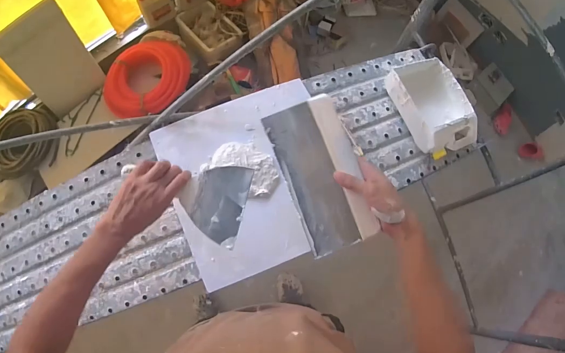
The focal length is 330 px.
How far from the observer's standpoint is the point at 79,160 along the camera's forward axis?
4.725 feet

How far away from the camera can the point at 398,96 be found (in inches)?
33.61

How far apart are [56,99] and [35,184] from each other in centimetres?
54.9

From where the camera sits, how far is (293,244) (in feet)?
2.48

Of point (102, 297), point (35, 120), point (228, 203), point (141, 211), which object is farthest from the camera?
point (35, 120)

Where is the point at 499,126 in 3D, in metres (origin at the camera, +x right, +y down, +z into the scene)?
(1.398, -0.349, 1.773)

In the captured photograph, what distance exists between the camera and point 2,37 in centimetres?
97.9

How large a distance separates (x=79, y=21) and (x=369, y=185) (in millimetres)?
1520

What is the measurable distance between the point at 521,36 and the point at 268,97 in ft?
5.76

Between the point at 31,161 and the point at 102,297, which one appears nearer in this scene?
the point at 102,297

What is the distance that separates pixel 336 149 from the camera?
544 mm

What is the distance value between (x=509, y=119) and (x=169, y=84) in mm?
2031

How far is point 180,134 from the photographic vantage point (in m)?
0.80

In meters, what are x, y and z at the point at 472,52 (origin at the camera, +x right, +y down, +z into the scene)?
(1.348, -0.879, 1.919)

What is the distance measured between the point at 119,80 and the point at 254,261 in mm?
1196

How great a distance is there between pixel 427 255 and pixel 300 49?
142.7 cm

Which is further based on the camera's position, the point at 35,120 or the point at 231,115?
the point at 35,120

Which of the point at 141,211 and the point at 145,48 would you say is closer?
the point at 141,211

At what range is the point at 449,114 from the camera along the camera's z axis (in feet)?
2.89

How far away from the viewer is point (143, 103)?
138.2cm

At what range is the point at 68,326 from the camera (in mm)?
373

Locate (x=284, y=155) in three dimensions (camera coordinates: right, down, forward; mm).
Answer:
(4, -35, 545)

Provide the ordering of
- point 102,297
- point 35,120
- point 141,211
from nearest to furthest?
1. point 141,211
2. point 102,297
3. point 35,120
